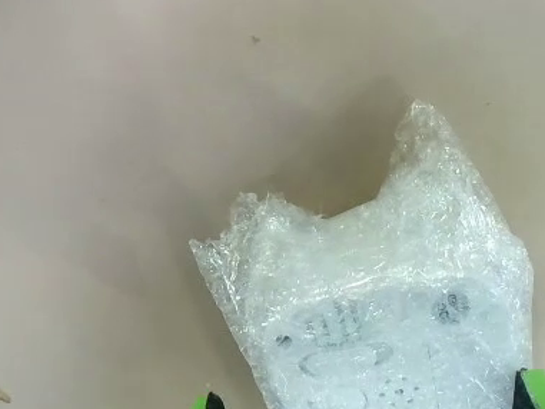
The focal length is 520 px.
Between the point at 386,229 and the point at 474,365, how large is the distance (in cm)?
4.5

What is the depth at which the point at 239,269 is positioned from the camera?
0.134 m

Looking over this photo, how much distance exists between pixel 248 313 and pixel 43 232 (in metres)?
0.111

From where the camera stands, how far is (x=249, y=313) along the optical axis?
13.0 cm

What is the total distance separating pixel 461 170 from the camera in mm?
132

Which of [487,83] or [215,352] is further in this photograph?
[215,352]

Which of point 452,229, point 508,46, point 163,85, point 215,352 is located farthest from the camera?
point 215,352

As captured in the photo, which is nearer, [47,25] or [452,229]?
[452,229]

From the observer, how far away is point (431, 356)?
0.417ft

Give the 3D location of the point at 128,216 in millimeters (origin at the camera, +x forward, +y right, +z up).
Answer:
(189, -54, -4)

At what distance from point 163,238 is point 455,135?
0.110 metres

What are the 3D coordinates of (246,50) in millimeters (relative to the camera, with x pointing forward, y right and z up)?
(162, -9, 49)

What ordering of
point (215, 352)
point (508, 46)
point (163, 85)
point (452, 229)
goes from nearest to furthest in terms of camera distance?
point (452, 229)
point (508, 46)
point (163, 85)
point (215, 352)

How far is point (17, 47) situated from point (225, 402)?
16.8cm

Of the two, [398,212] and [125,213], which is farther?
[125,213]

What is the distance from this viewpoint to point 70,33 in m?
0.168

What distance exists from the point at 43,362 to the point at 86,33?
150 millimetres

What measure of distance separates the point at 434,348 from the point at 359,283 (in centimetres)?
2.8

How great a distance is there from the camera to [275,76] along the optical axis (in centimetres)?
16.3

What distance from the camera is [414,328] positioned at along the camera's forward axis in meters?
0.125

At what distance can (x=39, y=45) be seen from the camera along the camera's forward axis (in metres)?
0.170

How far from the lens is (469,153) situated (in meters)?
0.162

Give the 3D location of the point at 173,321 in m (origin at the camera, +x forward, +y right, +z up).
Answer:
(0.202, -0.040, -0.046)
